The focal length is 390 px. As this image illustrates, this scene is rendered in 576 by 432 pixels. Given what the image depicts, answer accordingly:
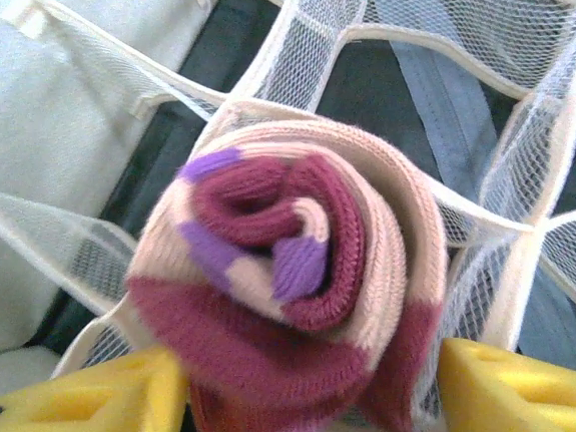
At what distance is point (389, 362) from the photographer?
0.256ft

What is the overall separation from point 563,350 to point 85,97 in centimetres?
22.2

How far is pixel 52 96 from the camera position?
0.518 ft

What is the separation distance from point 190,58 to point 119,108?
0.149ft

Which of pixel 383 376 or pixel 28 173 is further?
pixel 28 173

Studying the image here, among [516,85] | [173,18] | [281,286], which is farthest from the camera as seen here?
[173,18]

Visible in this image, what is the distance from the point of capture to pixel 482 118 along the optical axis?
169 millimetres

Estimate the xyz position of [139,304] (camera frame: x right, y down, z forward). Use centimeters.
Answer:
(-3.1, 1.8, 8.1)

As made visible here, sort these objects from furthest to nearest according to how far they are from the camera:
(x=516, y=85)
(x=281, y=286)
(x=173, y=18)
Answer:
1. (x=173, y=18)
2. (x=516, y=85)
3. (x=281, y=286)

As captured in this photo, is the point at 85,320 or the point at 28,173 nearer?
the point at 28,173

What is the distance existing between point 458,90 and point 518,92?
2.5 cm

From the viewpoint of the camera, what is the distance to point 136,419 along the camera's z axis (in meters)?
0.064

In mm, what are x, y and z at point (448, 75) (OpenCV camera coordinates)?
(74, -64, 176)

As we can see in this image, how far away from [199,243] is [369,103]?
0.428ft

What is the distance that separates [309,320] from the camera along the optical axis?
0.235 feet

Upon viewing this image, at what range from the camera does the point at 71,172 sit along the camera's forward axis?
0.596 feet

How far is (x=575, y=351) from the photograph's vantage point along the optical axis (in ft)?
0.477

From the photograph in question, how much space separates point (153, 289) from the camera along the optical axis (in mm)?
82

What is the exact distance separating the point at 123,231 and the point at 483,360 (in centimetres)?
16.5

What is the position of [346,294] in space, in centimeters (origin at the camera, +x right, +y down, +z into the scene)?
(1.1, 1.4, 7.1)

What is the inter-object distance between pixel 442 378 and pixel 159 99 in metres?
0.167

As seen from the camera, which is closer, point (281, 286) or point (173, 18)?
point (281, 286)

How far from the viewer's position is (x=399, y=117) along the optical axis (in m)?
0.177
